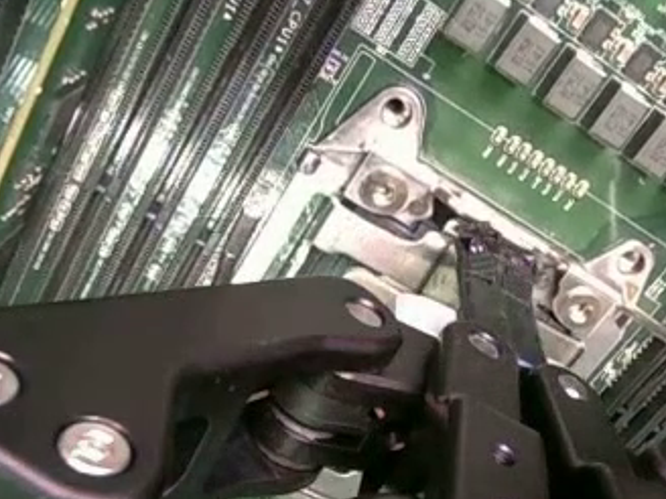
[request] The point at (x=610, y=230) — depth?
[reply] 15.6 centimetres
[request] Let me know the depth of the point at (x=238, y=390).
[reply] 9.8 centimetres
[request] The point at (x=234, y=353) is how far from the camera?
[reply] 9.4 centimetres
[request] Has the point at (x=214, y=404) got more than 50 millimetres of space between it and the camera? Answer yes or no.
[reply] yes
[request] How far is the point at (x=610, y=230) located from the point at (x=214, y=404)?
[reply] 9.4 centimetres
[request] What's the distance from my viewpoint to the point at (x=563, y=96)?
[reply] 13.9 centimetres
